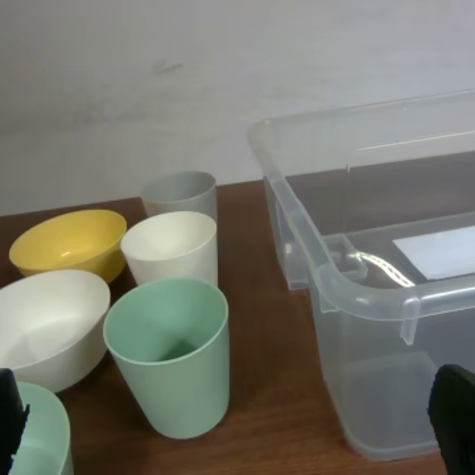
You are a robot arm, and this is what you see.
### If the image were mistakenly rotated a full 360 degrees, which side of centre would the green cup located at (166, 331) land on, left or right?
Left.

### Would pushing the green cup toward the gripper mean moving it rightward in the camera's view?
Yes.

